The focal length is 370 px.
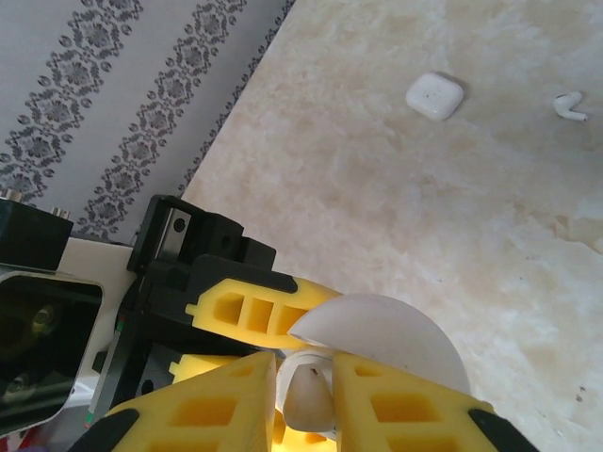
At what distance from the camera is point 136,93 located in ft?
1.895

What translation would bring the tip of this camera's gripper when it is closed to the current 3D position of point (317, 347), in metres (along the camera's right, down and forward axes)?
(0.004, -0.005, 0.003)

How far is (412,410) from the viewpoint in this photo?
71 mm

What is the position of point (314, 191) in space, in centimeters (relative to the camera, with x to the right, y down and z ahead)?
(1.6, -5.1, 49.0)

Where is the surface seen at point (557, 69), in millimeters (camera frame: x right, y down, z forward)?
(254, -160, 364)

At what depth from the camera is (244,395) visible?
0.225ft

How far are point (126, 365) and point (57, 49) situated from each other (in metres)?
0.525

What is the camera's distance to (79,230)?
61.6 centimetres

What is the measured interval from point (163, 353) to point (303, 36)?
0.571 metres

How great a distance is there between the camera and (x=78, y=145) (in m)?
0.556

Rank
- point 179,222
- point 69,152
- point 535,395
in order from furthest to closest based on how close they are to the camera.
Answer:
point 69,152
point 535,395
point 179,222

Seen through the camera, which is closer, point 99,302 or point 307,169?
point 99,302

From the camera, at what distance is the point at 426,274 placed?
0.384m

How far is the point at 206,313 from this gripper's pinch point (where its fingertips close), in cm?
4.8

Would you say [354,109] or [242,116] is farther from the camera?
[242,116]

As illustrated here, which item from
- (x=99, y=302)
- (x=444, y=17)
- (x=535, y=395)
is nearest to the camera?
(x=99, y=302)

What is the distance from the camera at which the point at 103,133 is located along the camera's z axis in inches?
22.53

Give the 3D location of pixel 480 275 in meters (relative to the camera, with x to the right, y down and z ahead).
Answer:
(0.172, 0.044, 0.356)

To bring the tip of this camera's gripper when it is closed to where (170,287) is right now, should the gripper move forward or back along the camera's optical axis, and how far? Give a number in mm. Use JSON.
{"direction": "forward", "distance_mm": 41}

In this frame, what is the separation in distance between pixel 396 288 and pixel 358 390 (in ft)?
1.121

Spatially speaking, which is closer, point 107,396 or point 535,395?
point 107,396

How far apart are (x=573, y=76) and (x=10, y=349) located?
1.513 feet

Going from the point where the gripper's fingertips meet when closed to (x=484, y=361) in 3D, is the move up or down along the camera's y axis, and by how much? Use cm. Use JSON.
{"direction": "down", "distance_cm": 8.4}

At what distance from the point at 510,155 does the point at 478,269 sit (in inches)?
4.69

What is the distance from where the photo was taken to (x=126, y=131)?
59.5 cm

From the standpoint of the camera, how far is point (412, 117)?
439 millimetres

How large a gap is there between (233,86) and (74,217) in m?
0.357
